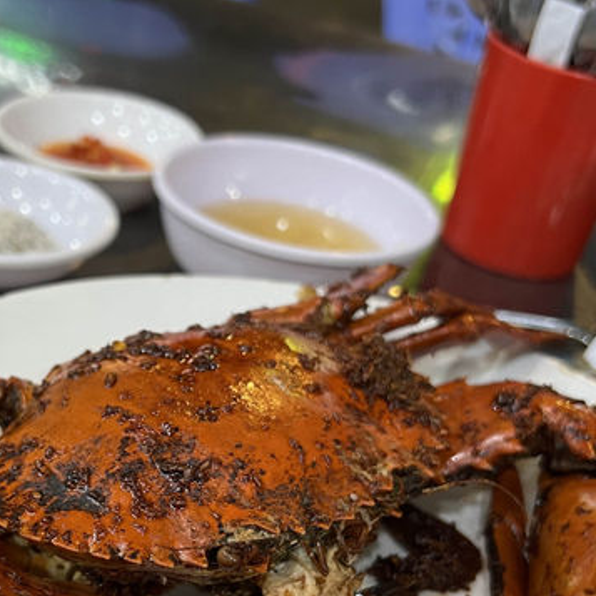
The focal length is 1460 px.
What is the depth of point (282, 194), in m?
0.59
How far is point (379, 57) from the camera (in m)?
0.77
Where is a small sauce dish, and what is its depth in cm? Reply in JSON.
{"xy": [299, 197], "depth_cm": 59.1}
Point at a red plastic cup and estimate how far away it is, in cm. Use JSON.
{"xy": [538, 162], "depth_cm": 55.2}
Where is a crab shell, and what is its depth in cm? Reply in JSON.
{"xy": [211, 448], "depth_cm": 38.1}
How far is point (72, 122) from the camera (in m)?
0.64
